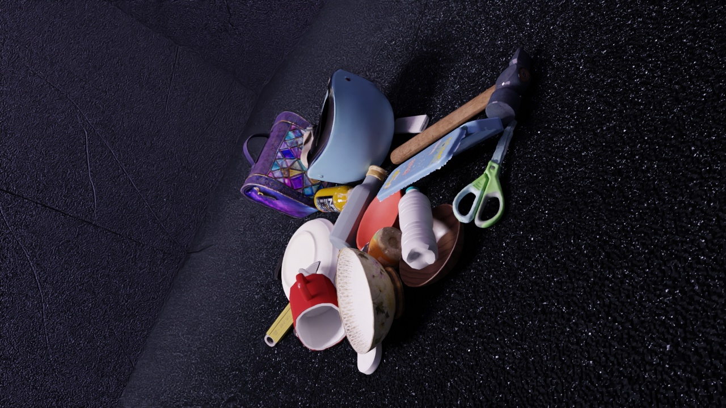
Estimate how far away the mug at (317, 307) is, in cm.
83.8
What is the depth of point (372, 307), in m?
0.673
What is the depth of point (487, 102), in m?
0.808
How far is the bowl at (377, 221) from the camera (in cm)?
85.1
